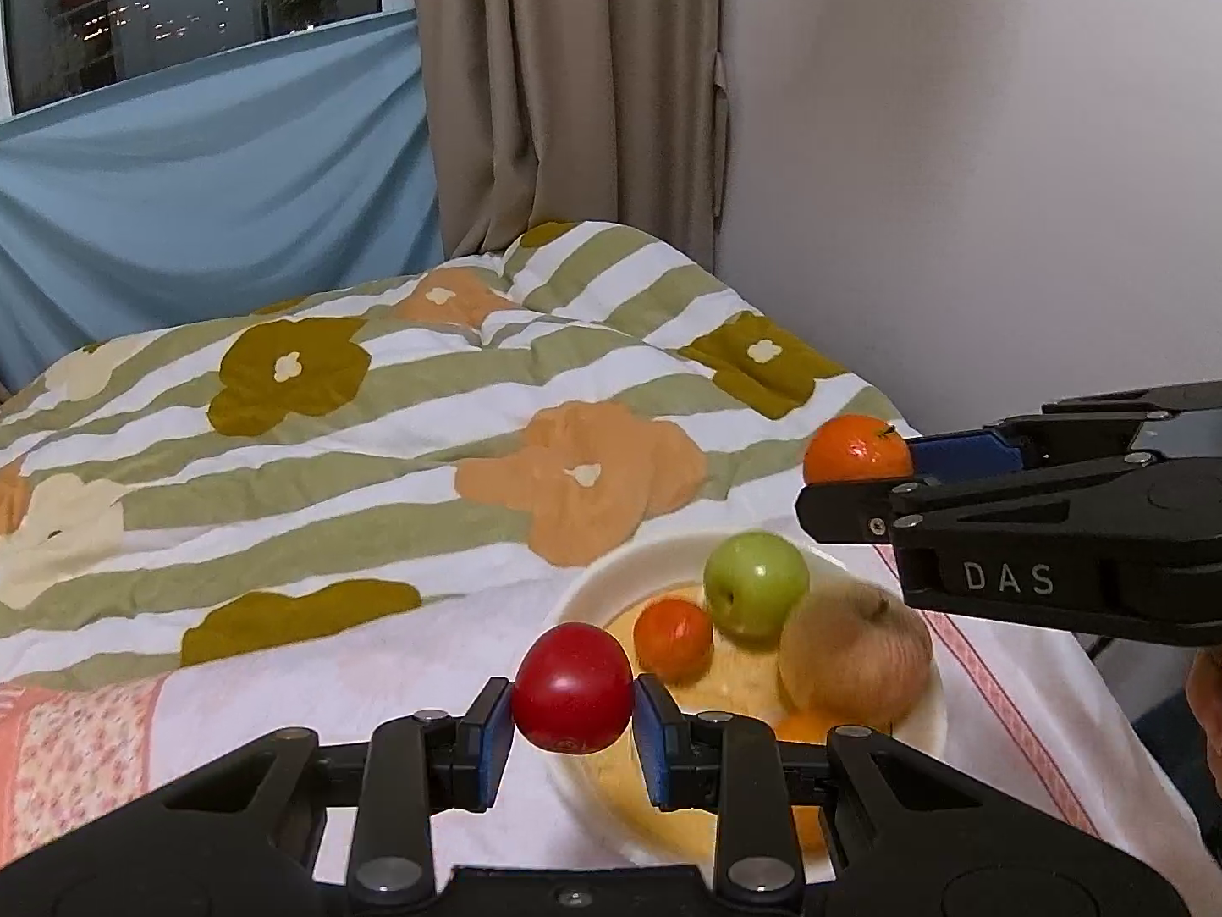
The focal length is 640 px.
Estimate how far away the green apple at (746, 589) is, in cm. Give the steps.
Real size ≈ 5.5 cm
Endpoints: (721, 629), (781, 537)
Size in pixels = √((781 - 721)² + (629 - 537)²) = 110 px
Depth = focal length · real size / size in pixels = 640 · 5.5 / 110 = 32.0 cm
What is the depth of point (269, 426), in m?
0.753
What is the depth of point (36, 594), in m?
0.564
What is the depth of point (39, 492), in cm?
65.7
